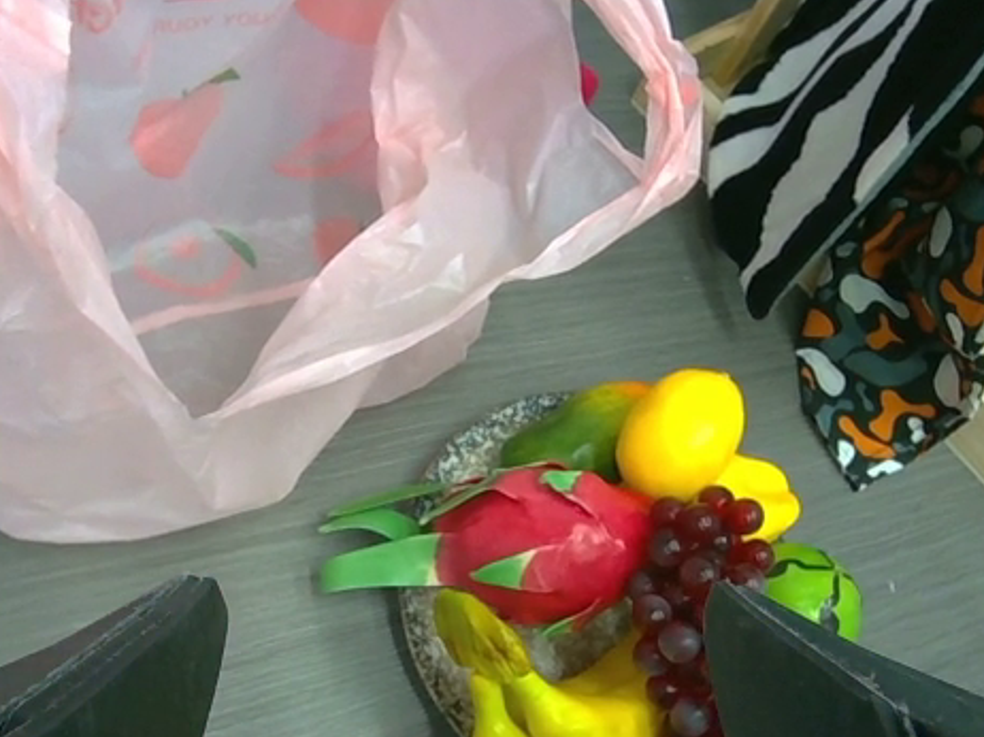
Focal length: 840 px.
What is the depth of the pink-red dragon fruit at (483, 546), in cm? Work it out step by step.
Physical size ≈ 14.6 cm
Edge pixels: (373, 546), (644, 546)
Size in pixels = 644 − 373 = 271 px
Depth = focal length × physical size / size in pixels = 840 × 14.6 / 271 = 45.3 cm
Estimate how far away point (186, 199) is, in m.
0.512
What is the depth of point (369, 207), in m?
0.578
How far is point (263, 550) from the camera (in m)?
0.484
